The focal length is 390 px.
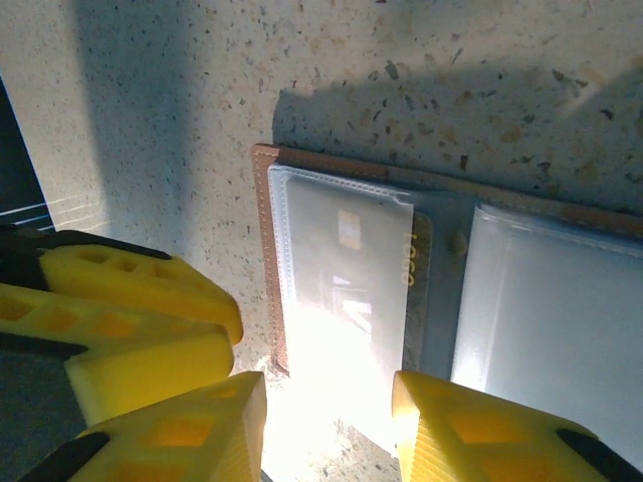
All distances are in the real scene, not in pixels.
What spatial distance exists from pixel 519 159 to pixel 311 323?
0.295ft

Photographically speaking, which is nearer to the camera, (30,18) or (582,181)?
(582,181)

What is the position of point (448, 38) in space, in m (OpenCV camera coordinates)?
(0.028, -0.046, 0.086)

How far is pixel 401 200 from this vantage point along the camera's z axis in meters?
0.098

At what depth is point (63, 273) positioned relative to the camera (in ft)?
0.391

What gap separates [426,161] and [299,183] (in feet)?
0.133

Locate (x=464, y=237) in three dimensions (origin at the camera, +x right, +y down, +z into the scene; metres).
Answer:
(0.033, -0.002, 0.091)

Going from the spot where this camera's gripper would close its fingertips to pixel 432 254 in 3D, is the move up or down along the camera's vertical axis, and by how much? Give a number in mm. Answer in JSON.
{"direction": "up", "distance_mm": 32}

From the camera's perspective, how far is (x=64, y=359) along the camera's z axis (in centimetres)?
8.2

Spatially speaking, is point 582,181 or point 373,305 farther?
point 373,305

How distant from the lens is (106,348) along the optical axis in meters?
0.088

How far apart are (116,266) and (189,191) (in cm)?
8.0

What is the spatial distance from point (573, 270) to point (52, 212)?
580mm

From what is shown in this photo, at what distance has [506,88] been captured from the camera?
0.081 meters

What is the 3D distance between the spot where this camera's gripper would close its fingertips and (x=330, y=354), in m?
0.050

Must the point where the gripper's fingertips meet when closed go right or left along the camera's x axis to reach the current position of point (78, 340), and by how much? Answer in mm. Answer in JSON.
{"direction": "left", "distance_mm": 57}

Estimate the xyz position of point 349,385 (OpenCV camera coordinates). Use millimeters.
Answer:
(9, 50, 140)

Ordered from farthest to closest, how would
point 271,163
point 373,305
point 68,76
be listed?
point 68,76, point 271,163, point 373,305

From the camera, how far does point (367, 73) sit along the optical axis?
0.340ft

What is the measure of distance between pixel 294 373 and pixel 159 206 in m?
0.136

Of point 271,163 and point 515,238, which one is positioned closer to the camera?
point 515,238

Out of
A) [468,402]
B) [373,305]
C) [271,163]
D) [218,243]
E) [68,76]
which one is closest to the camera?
[468,402]

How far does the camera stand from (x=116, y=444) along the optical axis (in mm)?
60

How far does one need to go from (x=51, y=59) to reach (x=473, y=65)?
0.326m

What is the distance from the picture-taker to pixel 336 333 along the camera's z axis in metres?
0.135

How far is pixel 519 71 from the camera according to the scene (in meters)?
0.079

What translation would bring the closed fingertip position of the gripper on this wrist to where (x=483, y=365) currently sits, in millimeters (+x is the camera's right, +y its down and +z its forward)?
(39, -5, 4)
